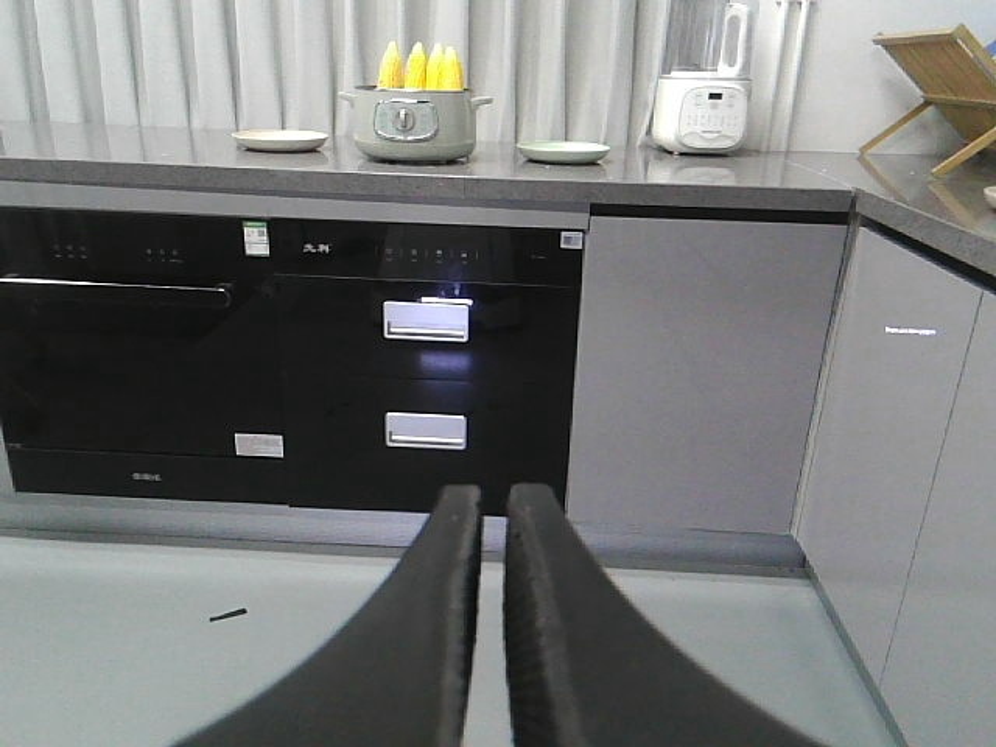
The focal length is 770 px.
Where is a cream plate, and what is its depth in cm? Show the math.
Pixel: (274, 140)
Endpoints: (235, 140), (324, 140)
Apparent size = 324 - 235 = 89 px
True size ≈ 17.6 cm
Depth = focal length · true size / apparent size = 770 · 17.6 / 89 = 152.3 cm
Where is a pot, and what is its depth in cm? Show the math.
Pixel: (399, 123)
Endpoints: (414, 161), (416, 89)
Apparent size = √((416 - 414)² + (161 - 89)²) = 72 px
True size ≈ 12.8 cm
Depth = focal length · true size / apparent size = 770 · 12.8 / 72 = 136.9 cm
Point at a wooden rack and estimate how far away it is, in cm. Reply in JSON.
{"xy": [950, 66], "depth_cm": 159.1}
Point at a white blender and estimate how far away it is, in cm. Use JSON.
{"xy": [704, 84], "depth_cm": 169.3}
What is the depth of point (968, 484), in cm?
98.9
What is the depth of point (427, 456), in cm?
160.2
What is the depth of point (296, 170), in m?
1.387
